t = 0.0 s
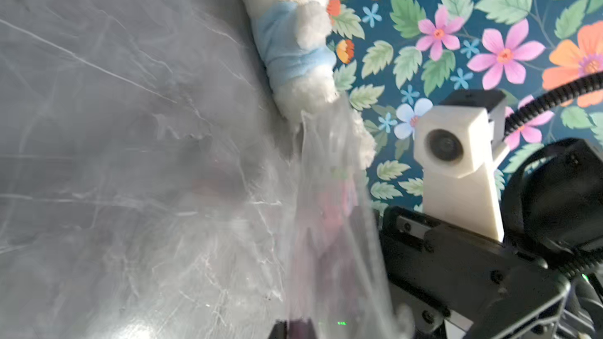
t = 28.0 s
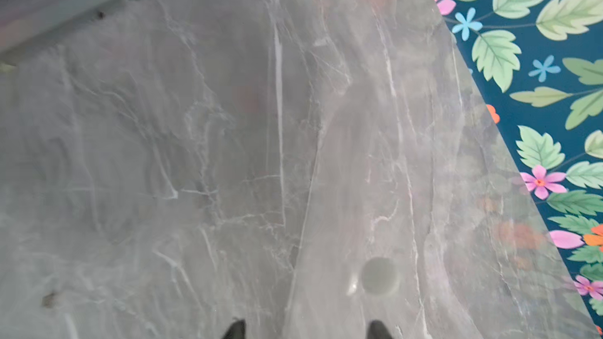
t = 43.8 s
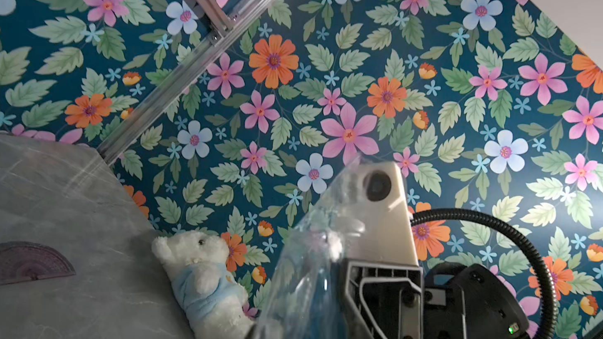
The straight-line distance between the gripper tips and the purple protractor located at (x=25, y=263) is 0.447 meters.
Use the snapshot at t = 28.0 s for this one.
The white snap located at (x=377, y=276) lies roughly 0.148 meters from the fingertips.
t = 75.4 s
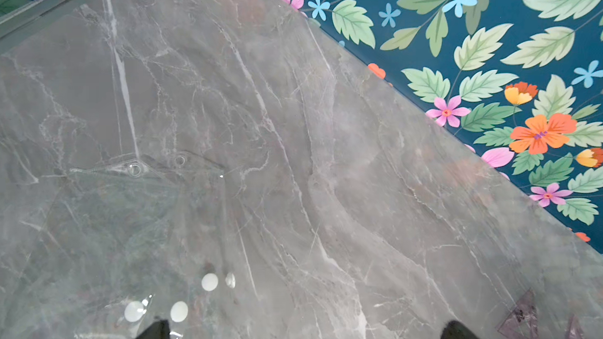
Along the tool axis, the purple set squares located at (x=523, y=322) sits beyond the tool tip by 0.183 meters.
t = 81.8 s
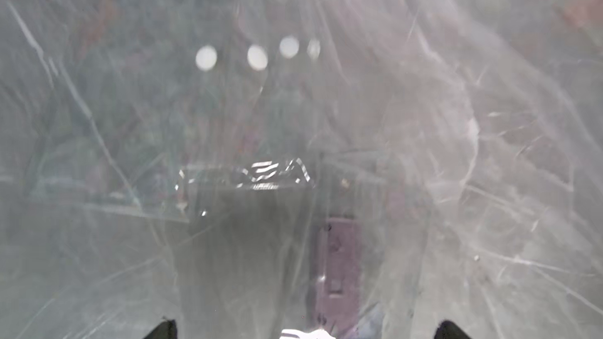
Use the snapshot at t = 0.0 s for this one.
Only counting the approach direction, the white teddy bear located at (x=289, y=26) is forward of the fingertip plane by 0.305 meters.
